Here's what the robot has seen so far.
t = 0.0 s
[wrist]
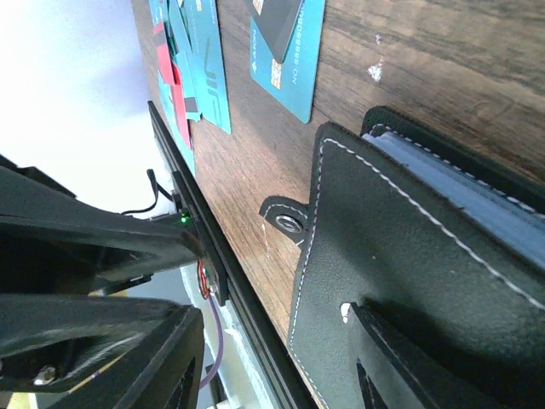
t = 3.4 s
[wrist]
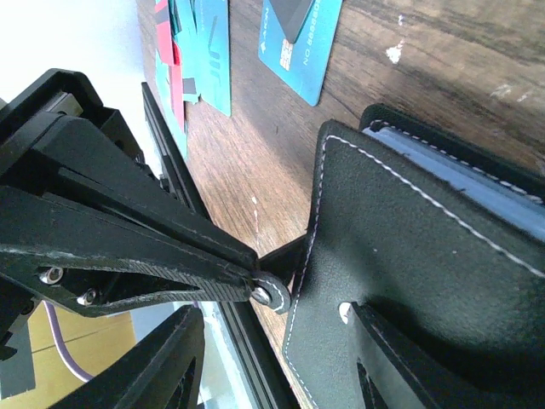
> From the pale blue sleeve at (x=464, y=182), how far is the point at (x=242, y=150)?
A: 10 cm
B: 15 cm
B
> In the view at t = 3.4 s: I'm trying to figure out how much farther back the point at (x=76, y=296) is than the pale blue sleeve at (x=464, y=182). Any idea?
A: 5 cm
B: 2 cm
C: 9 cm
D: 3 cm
A
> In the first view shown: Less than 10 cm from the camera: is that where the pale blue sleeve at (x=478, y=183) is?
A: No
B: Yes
B
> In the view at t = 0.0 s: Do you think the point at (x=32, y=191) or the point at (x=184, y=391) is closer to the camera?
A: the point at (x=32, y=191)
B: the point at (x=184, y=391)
B
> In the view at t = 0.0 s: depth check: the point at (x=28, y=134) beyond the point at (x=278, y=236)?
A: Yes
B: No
A
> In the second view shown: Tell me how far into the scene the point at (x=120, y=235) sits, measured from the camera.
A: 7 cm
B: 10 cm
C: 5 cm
B
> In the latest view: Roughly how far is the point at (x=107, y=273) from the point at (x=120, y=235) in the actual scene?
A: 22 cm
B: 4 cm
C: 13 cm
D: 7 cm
B
